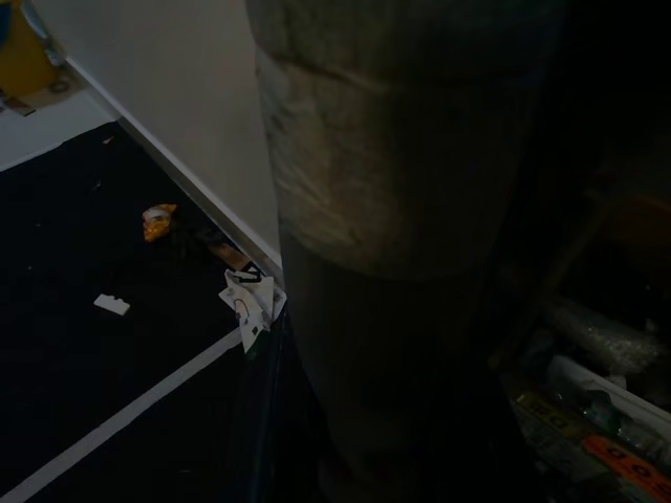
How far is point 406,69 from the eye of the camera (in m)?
0.079

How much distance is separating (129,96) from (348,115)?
43.05 inches

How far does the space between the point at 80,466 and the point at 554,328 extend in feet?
2.588

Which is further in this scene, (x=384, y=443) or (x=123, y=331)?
(x=123, y=331)

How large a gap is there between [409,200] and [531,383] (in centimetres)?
57.7

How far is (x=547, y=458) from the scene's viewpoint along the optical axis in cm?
62.7

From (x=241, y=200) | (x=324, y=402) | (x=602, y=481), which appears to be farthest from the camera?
(x=241, y=200)

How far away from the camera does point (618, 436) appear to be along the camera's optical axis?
0.514 meters

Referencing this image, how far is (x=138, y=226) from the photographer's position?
0.981 m

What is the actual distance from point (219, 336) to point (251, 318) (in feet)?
0.245

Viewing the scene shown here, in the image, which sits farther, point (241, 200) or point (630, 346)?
point (241, 200)

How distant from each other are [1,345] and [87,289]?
0.576ft

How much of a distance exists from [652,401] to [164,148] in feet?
3.448

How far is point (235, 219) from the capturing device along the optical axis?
2.903 feet

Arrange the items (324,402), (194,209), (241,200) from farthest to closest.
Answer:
(194,209) → (241,200) → (324,402)

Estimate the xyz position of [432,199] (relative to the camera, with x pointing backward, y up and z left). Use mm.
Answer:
(-86, 10, -19)

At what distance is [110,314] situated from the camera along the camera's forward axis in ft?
2.797

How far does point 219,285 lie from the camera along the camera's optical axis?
0.875 m

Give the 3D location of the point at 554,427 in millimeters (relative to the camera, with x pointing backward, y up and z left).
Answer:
(-569, -237, -288)

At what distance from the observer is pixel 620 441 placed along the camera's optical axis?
50.7cm

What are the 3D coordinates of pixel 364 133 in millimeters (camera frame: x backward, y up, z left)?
(-82, 22, -5)

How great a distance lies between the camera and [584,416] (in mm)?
533

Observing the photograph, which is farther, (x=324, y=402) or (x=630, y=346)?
(x=630, y=346)
